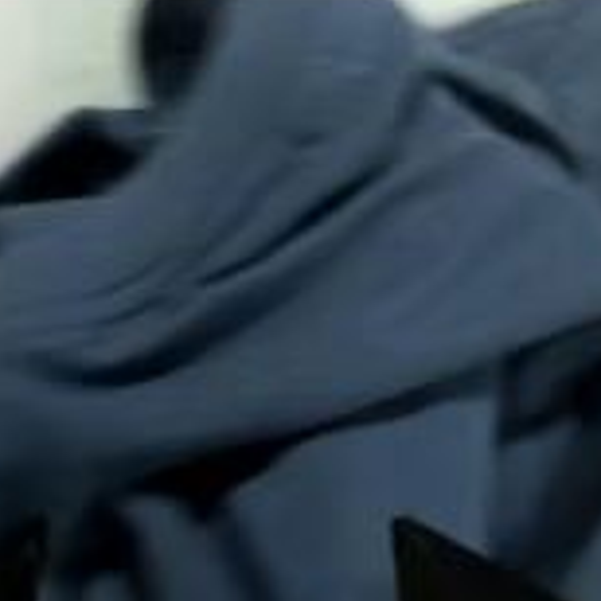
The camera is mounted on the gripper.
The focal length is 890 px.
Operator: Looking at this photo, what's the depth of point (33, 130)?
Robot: 0.276 meters
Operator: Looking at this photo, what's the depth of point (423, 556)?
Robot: 0.173 meters
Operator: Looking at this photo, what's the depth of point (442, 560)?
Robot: 0.168 meters
